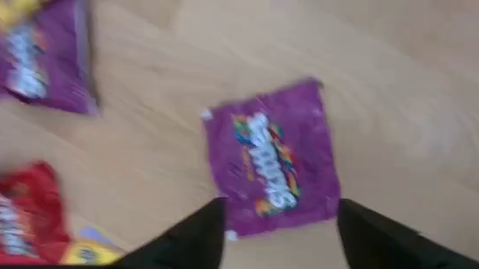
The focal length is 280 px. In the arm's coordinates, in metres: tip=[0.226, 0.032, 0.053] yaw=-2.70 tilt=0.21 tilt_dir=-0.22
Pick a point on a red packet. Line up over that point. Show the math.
Red packet: pixel (16, 217)
Where the gripper would land: (290, 169)
Offset right in the picture: about -0.181 m
Offset up in the picture: about -0.039 m
Picture right, in the arm's axes = (cos(yaw), sin(yaw)) = (cos(-2.70), sin(-2.70)) = (-0.904, -0.427)
Picture up, in the arm's axes = (-sin(yaw), cos(yaw)) = (0.427, -0.904)
Move = offset right * picture right + offset up * picture up = -0.181 * (-0.904, -0.427) + (-0.039) * (0.427, -0.904) = (0.147, 0.113) m
Target = tip + move = (0.226, 0.032) + (0.147, 0.113) = (0.373, 0.145) m
Length of the move = sqrt(0.147^2 + 0.113^2) = 0.185 m
Lined up before the move (within 0.02 m)? 0.185 >= 0.02, so no
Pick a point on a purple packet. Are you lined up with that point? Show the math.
Purple packet: pixel (273, 170)
Where the gripper would land: (290, 169)
Offset right in the picture: about -0.010 m
Offset up in the picture: about -0.001 m
Picture right, in the arm's axes = (cos(yaw), sin(yaw)) = (cos(-2.70), sin(-2.70)) = (-0.904, -0.427)
Picture up, in the arm's axes = (-sin(yaw), cos(yaw)) = (0.427, -0.904)
Move = offset right * picture right + offset up * picture up = -0.010 * (-0.904, -0.427) + (-0.001) * (0.427, -0.904) = (0.009, 0.005) m
Target = tip + move = (0.226, 0.032) + (0.009, 0.005) = (0.235, 0.037) m
Length of the move = sqrt(0.009^2 + 0.005^2) = 0.010 m
Lined up (within 0.02 m)? 0.010 < 0.02, so yes
